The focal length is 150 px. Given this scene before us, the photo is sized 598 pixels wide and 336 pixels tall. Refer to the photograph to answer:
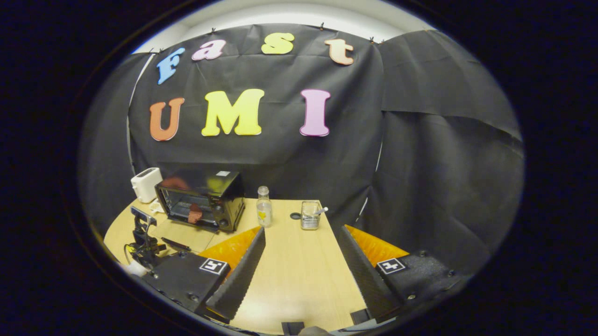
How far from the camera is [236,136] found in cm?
75.5

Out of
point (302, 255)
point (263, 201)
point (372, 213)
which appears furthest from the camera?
point (372, 213)

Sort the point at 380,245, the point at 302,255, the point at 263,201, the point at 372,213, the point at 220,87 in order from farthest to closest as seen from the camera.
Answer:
the point at 372,213 → the point at 220,87 → the point at 263,201 → the point at 302,255 → the point at 380,245

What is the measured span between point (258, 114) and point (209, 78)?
0.446m

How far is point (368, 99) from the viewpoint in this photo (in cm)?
74.3

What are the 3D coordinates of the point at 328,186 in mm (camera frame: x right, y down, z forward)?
(183, 104, 906)

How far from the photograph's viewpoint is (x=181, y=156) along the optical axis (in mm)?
706

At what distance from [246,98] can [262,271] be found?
89.7 centimetres

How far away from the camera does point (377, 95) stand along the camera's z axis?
730 millimetres

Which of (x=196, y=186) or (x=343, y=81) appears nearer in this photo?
(x=196, y=186)

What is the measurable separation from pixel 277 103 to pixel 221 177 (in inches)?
20.43

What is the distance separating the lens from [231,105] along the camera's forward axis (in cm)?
70.1

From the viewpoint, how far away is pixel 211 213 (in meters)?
0.537

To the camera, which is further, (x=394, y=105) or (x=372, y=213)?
(x=372, y=213)

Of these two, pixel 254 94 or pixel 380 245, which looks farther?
pixel 254 94

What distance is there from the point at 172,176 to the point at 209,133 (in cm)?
35.3

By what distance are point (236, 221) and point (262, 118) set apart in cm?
59.6

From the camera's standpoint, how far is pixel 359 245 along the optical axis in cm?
9.9

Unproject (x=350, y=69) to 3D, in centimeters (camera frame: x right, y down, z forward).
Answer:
(31.5, -71.8, 67.3)

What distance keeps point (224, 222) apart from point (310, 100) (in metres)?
0.781

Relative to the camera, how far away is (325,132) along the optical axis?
787mm

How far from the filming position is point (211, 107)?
2.189 ft

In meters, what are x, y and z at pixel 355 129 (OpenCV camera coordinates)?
(0.332, -0.286, 0.806)
